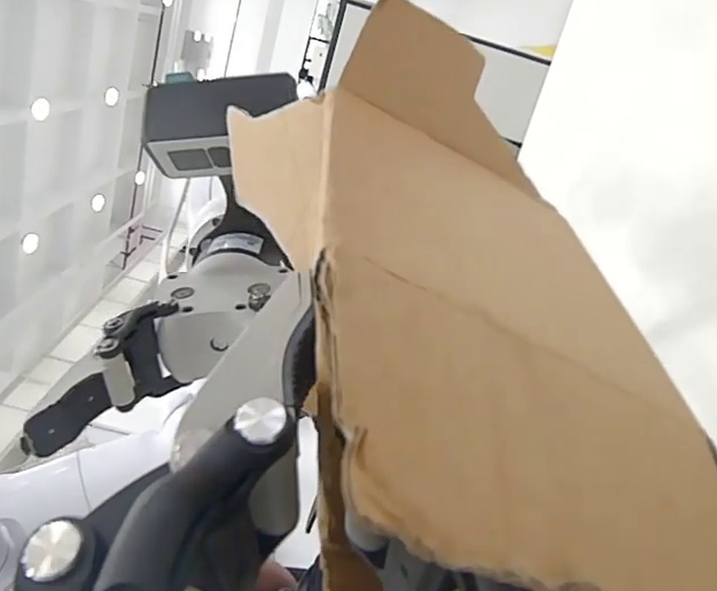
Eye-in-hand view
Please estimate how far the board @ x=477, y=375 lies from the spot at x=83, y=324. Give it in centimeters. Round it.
730

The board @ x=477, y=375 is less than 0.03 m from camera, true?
Nope.

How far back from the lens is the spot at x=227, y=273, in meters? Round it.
0.28

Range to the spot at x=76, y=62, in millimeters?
5727

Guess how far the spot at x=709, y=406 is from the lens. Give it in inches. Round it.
11

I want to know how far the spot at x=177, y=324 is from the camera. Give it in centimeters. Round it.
25

